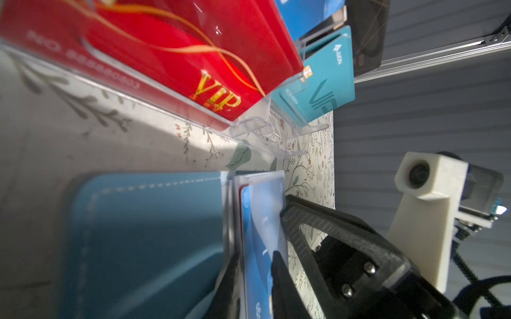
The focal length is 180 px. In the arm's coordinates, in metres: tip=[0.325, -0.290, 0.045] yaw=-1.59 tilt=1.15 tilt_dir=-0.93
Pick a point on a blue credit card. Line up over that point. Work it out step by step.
Blue credit card: at (257, 226)
Spot straight below the gripper: (249, 262)
Offset right in the image ≈ 0.010 m
Offset up in the image ≈ 0.015 m
Image right, in the arm's axes = (cos(yaw), sin(yaw)) = (cos(-1.59), sin(-1.59)) = (-0.019, -1.000)
Image up, in the arm's axes = (-sin(yaw), cos(yaw)) = (1.000, -0.019)
Move = offset right · image right + offset up · image up = 0.010 · (-0.019, -1.000) + 0.015 · (1.000, -0.019) = (0.015, -0.010) m
New position = tip + move = (0.325, -0.290) + (0.015, -0.010) = (0.340, -0.300) m
Distance to move = √(0.015² + (-0.010)²) = 0.018 m
Lined up before moving (within 0.02 m)? 0.018 < 0.02, so yes
